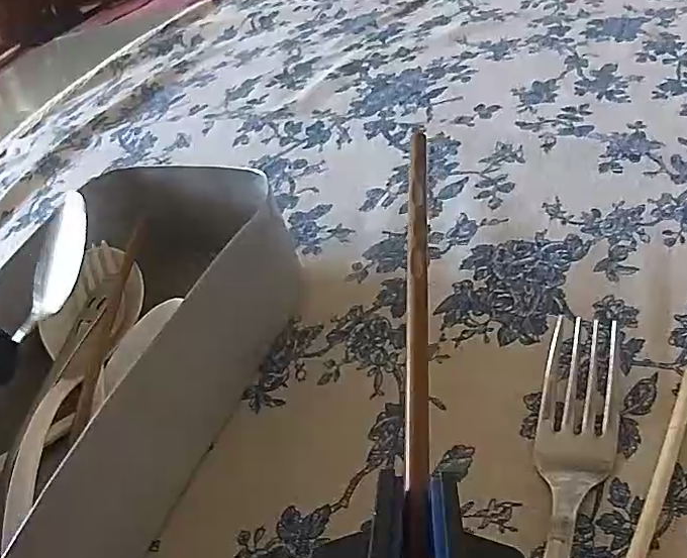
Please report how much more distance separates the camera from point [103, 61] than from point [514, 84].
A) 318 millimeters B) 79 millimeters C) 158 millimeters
A) 318 millimeters
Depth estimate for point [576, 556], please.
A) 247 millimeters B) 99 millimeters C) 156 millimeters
C) 156 millimeters
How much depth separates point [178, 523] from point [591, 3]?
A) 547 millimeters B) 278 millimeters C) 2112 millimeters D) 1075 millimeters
B) 278 millimeters
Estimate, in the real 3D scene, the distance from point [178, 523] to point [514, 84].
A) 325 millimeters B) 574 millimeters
A) 325 millimeters
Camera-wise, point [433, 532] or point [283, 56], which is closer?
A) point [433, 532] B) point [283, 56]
A) point [433, 532]
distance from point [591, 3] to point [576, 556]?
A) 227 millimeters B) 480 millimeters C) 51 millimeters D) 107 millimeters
B) 480 millimeters
